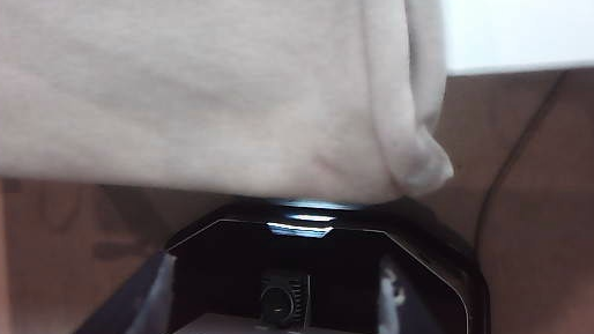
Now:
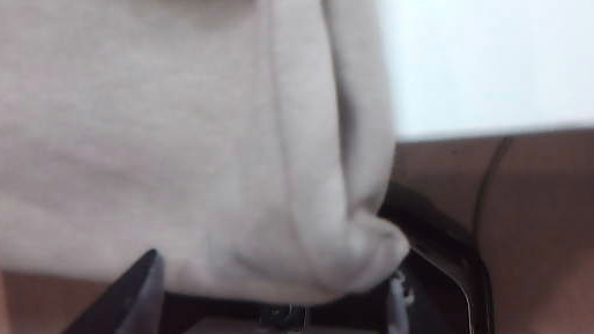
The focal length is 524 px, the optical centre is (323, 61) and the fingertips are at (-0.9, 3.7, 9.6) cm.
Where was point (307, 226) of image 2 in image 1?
[386, 122]
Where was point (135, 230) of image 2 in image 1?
[222, 143]
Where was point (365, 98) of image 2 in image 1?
[425, 36]
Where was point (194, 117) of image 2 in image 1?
[282, 49]
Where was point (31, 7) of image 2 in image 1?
out of view
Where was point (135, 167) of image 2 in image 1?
[227, 90]
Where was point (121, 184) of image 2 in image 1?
[213, 105]
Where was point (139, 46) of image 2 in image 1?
out of view
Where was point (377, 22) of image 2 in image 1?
out of view
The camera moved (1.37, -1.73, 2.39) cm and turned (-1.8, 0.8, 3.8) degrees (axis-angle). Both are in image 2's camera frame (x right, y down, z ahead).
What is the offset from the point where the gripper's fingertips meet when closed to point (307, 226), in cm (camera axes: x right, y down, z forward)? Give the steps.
Same point in image 1: (386, 122)
Lens distortion: small
With the camera's turn undone = (386, 122) rotated by (1.8, -0.8, -3.8) degrees = (382, 101)
Shift in y = 101 - 226 = -125 px
Pixels from centre = 101 - 61 = 40 px
Depth = (focal length * move down - pixels from centre * move ahead) / shift = (524 * (-1.73) - 40 * 2.39) / (-125) = (-906.52 - 95.6) / (-125) = -1002.12 / (-125) = 8.0 cm
Right of the camera = (x - centre x) * depth / focal length = (307 - 323) * 8.0 / 524 = -0.2 cm
Down from the camera = (y - centre y) * depth / focal length = (226 - 61) * 8.0 / 524 = 2.5 cm
Offset = (right, down, depth) - fingertips = (-0.2, 2.5, 8.0) - (-0.9, 3.7, 9.6) = (0.7, -1.2, -1.6) cm
If I closed now, would that point be between the fingertips? no
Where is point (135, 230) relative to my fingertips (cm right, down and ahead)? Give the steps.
Same point in image 1: (222, 143)
Lens distortion: small
With the camera's turn undone = (222, 143) rotated by (1.8, -0.8, -3.8) degrees = (220, 133)
Shift in y = 133 - 230 = -97 px
Pixels from centre = 133 - 61 = 72 px
Depth = (focal length * move down - pixels from centre * move ahead) / shift = (524 * (-1.73) - 72 * 2.39) / (-97) = (-906.52 - 172.08) / (-97) = -1078.6 / (-97) = 11.1 cm
Right of the camera = (x - centre x) * depth / focal length = (135 - 323) * 11.1 / 524 = -4.0 cm
Down from the camera = (y - centre y) * depth / focal length = (230 - 61) * 11.1 / 524 = 3.6 cm
Offset = (right, down, depth) - fingertips = (-4.0, 3.6, 11.1) - (-0.9, 3.7, 9.6) = (-3.1, -0.1, 1.5) cm
If I closed now, would that point be between the fingertips? maybe
